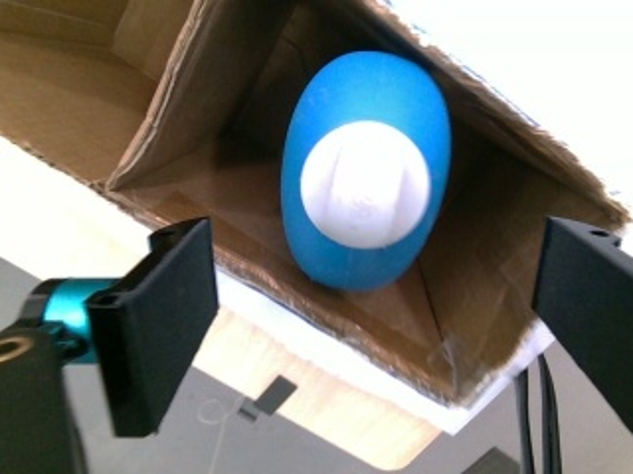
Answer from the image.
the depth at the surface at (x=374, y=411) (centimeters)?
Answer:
The depth is 38.3 cm.
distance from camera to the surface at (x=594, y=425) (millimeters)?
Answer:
Roughly 1113 mm from the viewpoint.
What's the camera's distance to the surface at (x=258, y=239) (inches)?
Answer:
Around 7.0 in.
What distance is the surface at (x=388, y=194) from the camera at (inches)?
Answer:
Depth: 4.6 in.
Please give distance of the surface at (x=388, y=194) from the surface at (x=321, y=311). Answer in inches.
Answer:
Around 2.3 in, point to point.
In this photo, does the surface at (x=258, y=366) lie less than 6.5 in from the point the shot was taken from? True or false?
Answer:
false
